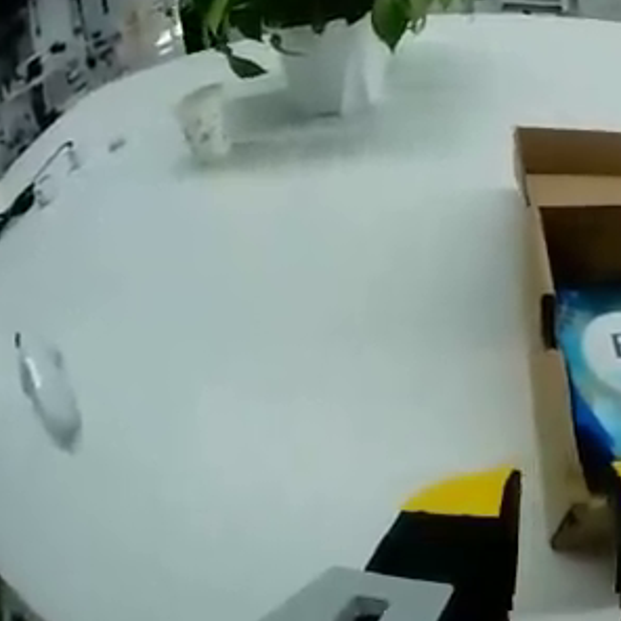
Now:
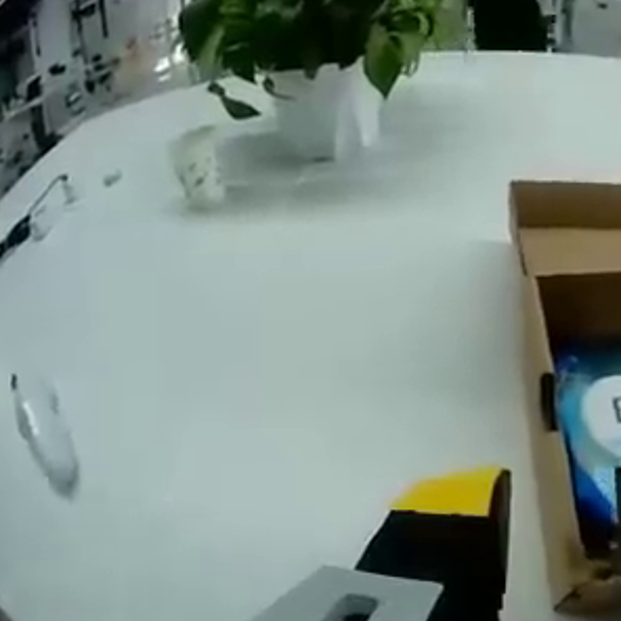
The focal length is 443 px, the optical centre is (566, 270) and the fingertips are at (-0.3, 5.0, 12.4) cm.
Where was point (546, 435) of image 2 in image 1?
[546, 354]
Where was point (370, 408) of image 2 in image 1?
[375, 353]
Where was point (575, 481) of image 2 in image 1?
[575, 408]
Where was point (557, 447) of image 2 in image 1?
[557, 367]
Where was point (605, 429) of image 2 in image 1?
[605, 363]
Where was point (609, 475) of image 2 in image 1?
[607, 409]
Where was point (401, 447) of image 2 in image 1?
[406, 395]
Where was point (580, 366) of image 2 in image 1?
[580, 302]
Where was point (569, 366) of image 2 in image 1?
[570, 301]
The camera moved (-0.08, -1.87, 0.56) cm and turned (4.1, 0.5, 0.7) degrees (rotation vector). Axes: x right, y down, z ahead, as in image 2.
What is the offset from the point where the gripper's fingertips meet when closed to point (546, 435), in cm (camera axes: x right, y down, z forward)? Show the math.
Same point in image 1: (546, 354)
Lens distortion: too large to triangulate
Depth ~ 17.3 cm
Right of the camera ~ -0.8 cm
Down from the camera ~ 6.8 cm
Offset = (right, down, depth) - fingertips = (-0.8, 6.8, 17.3) - (-0.3, 5.0, 12.4) = (-0.5, 1.8, 4.9) cm
Between the fingers? no
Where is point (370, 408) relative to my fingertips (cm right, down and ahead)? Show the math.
Same point in image 1: (375, 353)
Lens distortion: too large to triangulate
Depth ~ 25.0 cm
Right of the camera ~ -12.4 cm
Down from the camera ~ 8.6 cm
Offset = (right, down, depth) - fingertips = (-12.4, 8.6, 25.0) - (-0.3, 5.0, 12.4) = (-12.1, 3.6, 12.6) cm
Between the fingers? no
